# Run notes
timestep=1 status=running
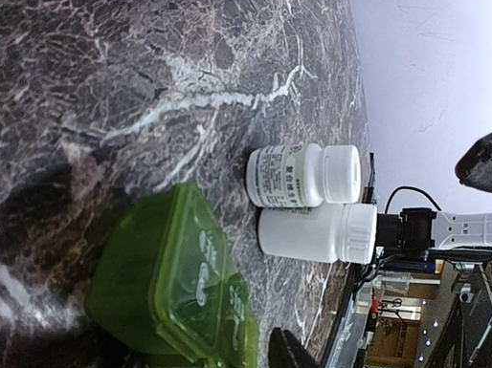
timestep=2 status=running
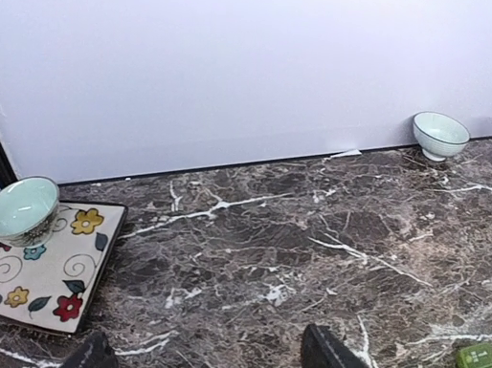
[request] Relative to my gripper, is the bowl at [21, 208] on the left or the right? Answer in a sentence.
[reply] In the photo, the bowl at [21, 208] is found to the left of the gripper.
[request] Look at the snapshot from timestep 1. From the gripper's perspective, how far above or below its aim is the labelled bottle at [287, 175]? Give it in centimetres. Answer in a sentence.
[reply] Aligning the fingers with the labelled bottle at [287, 175], as seen in the wrist camera, takes a vertical move of 3.0 centimetres up.
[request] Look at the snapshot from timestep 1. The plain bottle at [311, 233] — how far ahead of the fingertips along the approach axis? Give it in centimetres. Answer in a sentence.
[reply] Ignoring sideways offset, the plain bottle at [311, 233] is ahead of the fingertips along the approach axis by 6.3 centimetres.
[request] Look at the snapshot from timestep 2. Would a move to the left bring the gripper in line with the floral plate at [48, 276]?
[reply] Yes.
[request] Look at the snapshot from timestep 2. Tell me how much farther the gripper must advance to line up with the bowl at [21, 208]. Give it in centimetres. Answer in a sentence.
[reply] Counting only the direction the gripper points, the bowl at [21, 208] is ahead of the jaw tips by 29.0 centimetres.
